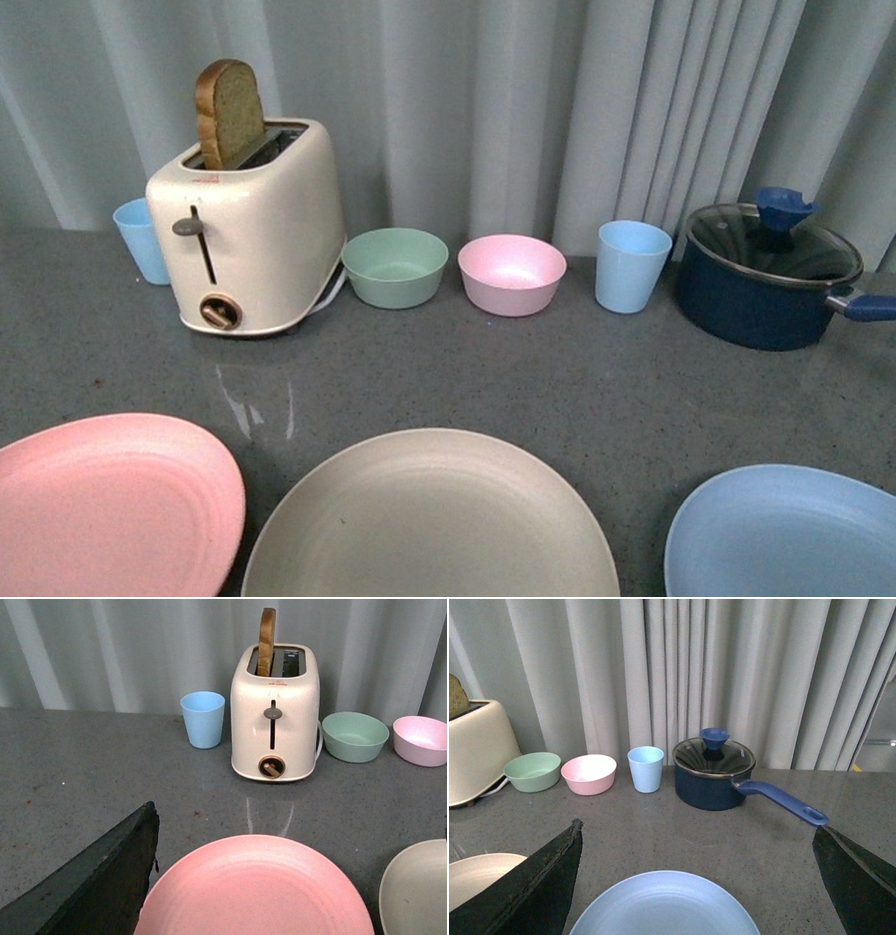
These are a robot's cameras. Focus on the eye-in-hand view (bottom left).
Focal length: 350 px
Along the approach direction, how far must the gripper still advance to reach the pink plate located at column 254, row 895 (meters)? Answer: 0.176 m
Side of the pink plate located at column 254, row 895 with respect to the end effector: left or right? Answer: left
